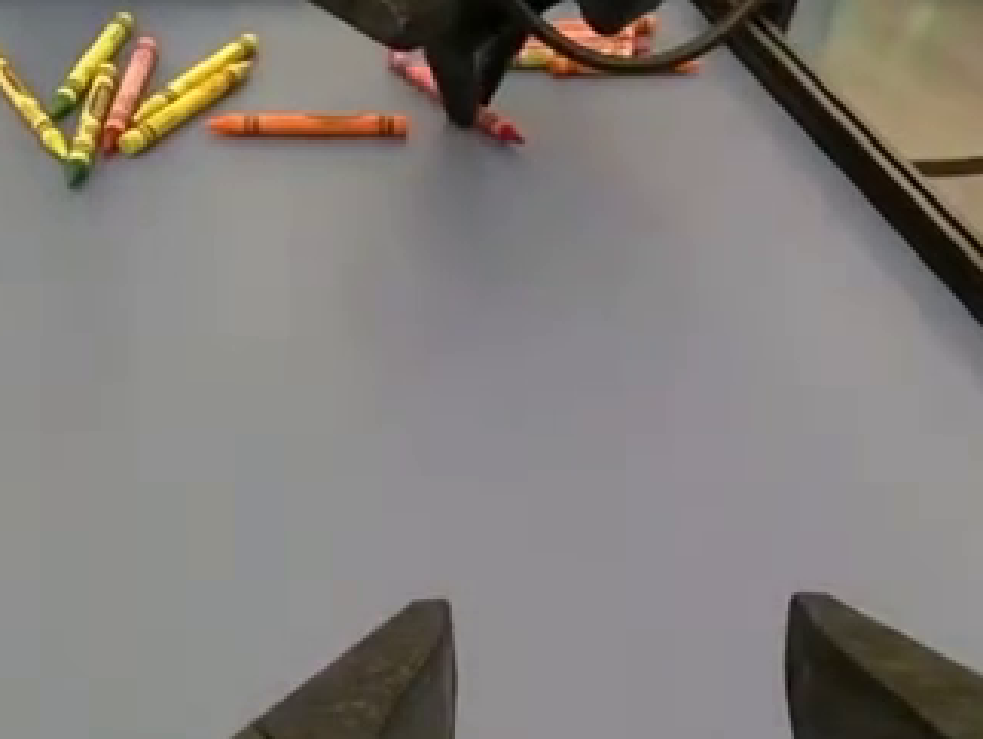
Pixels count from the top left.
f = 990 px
in gripper frame, up/down to the yellow crayon near <227, 80> in cm? Format: JSON Positive means up.
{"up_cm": 7.2}
From the wrist camera's point of view, how high or low is the red crayon near <511, 138> relative to the gripper's aim in cm? Format: JSON Count up as positive.
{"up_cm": 4.6}
Report the depth value at the red crayon near <511, 138>. (Unit: cm) Format: JSON
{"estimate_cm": 48.1}
Given the gripper's current pointing direction, how far ahead of the fingertips is the yellow crayon near <227, 80> in cm? Format: JSON
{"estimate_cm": 40.6}
